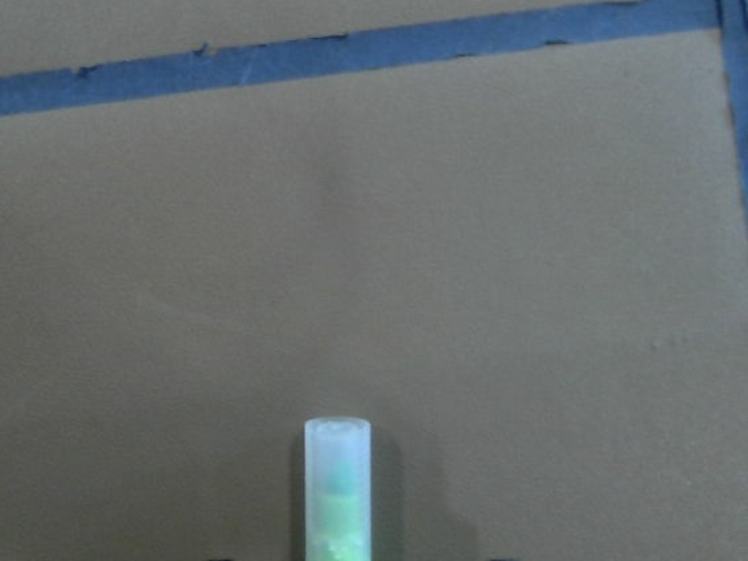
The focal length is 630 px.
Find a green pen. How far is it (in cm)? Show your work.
Location: (337, 440)
Opposite edges: (306, 494), (369, 494)
Size in the image = 369 - 306 = 63 px
True size ~ 1.6 cm
Depth = focal length * true size / size in the image = 630 * 1.6 / 63 = 16.0 cm
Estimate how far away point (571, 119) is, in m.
0.159
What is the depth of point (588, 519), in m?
0.157
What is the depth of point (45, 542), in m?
0.155
